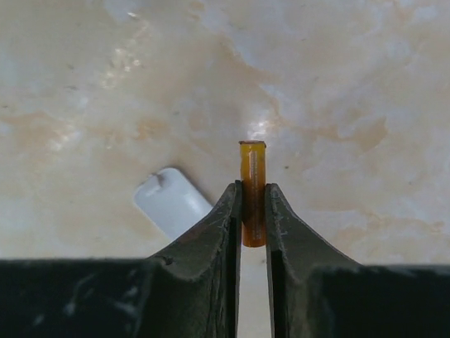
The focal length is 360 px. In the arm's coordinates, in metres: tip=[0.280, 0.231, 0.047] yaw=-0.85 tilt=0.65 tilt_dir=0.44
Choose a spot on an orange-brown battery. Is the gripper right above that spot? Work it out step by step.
Orange-brown battery: pixel (252, 147)
Where the gripper would land: (242, 166)
Gap right in the image ~ -0.001 m
Gap up in the image ~ 0.018 m
Image right, in the arm's axes = (cos(yaw), sin(yaw)) = (cos(-0.85), sin(-0.85)) = (0.660, -0.751)
Image up, in the arm's axes = (-sin(yaw), cos(yaw)) = (0.751, 0.660)
Move = gap right * image right + gap up * image up = -0.001 * (0.660, -0.751) + 0.018 * (0.751, 0.660) = (0.013, 0.013) m
New position = tip + move = (0.280, 0.231) + (0.013, 0.013) = (0.293, 0.244) m
Length of the move = sqrt(0.013**2 + 0.013**2) = 0.018 m
Lined up (within 0.02 m)? 0.018 < 0.02, so yes
